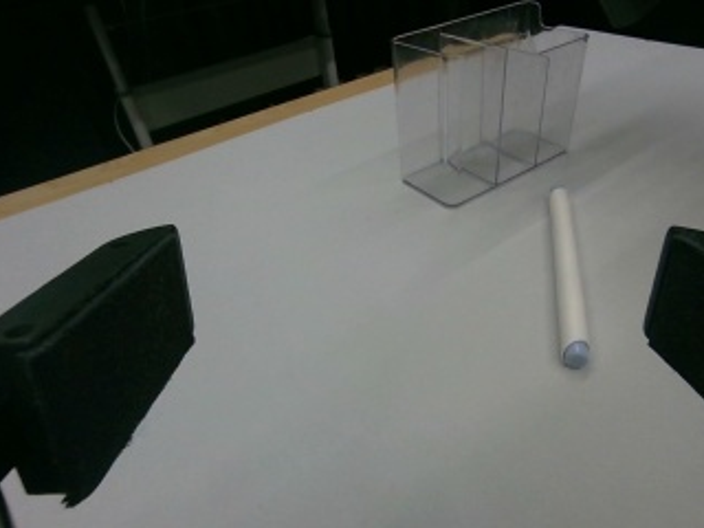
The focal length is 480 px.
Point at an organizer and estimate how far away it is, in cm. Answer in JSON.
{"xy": [487, 67], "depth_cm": 29.1}
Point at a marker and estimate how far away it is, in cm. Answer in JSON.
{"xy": [573, 311], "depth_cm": 22.6}
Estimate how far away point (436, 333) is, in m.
0.24
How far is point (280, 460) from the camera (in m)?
0.19
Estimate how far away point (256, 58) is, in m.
1.75
